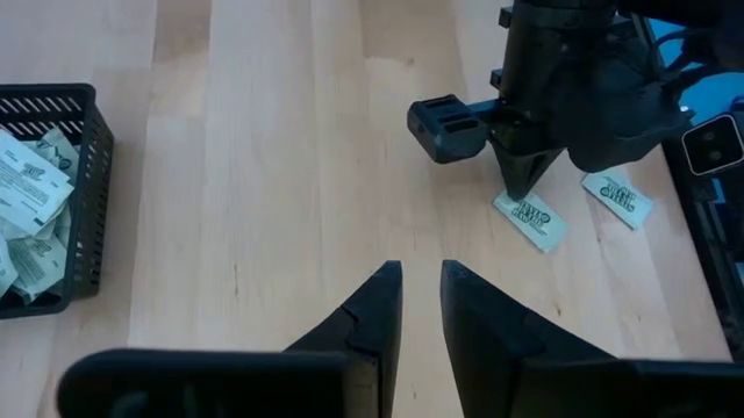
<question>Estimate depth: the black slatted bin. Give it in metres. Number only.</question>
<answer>0.265</answer>
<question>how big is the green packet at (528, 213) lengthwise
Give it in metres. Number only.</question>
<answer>0.050</answer>
